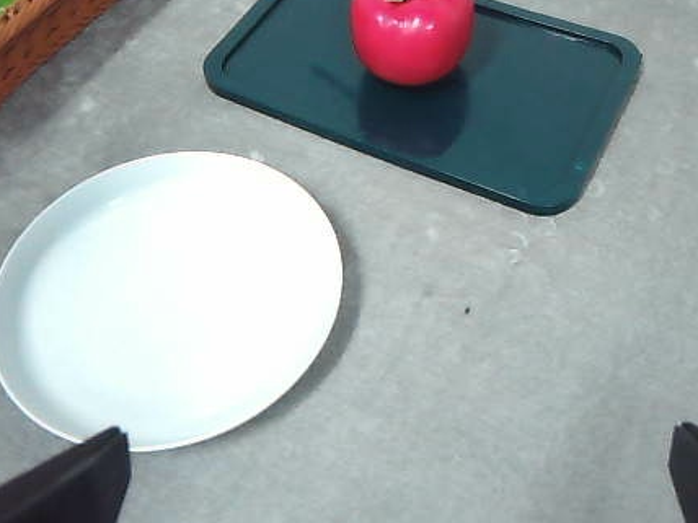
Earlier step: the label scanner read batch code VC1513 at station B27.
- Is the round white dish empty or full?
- Empty
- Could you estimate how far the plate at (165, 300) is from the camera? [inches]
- 16.1 inches
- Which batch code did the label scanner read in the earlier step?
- The label scanner read batch code VC1513.
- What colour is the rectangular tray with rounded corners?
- Dark green
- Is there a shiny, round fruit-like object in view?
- Yes, there is a shiny, round fruit-like object in view.
